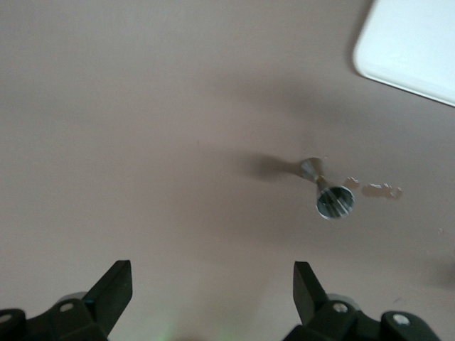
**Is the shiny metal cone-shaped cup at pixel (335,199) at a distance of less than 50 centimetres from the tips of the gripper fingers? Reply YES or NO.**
YES.

